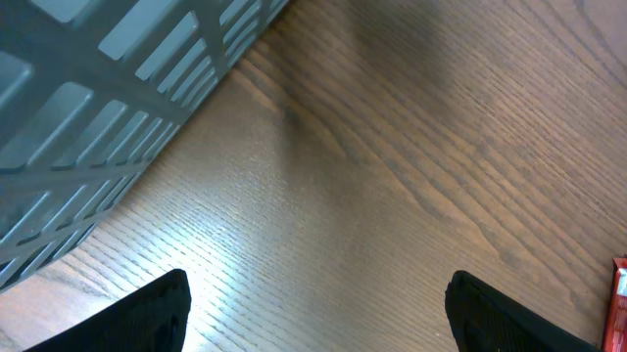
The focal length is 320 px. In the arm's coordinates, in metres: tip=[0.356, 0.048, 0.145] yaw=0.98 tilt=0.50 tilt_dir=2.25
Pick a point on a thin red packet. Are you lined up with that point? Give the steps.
Thin red packet: at (612, 333)
Spot straight below the gripper: (282, 222)
Error right in the picture ~ 0.301 m
Error up in the picture ~ -0.104 m
Picture right, in the arm's axes = (cos(yaw), sin(yaw)) = (cos(0.98), sin(0.98)) = (0.557, 0.830)
Picture up, in the arm's axes = (-sin(yaw), cos(yaw)) = (-0.830, 0.557)
Move = error right * picture right + error up * picture up = 0.301 * (0.557, 0.830) + (-0.104) * (-0.830, 0.557) = (0.254, 0.192) m
Goal = tip + move = (0.356, 0.048) + (0.254, 0.192) = (0.610, 0.240) m
Length of the move = sqrt(0.254**2 + 0.192**2) = 0.318 m
Lined up (within 0.02 m)? 0.318 >= 0.02, so no
